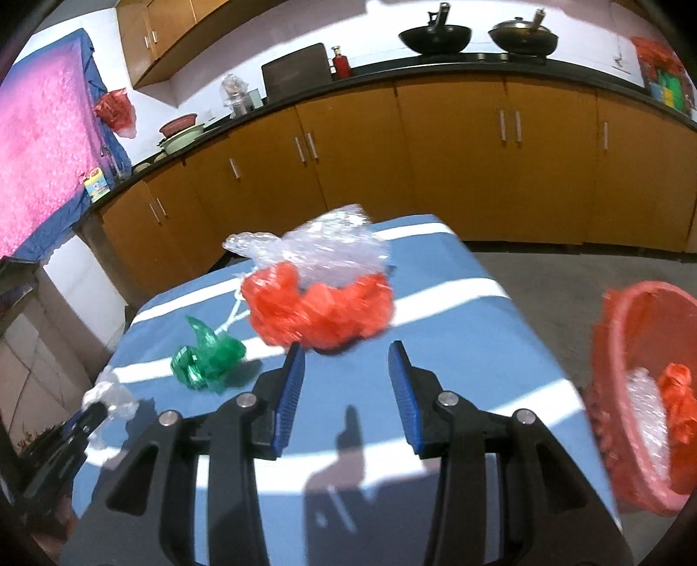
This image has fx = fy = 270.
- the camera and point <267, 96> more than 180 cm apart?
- No.
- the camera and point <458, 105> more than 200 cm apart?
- No.
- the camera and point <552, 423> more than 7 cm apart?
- Yes.
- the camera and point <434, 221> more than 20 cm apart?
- Yes.
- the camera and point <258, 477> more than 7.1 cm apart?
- Yes.
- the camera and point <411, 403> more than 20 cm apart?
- No.
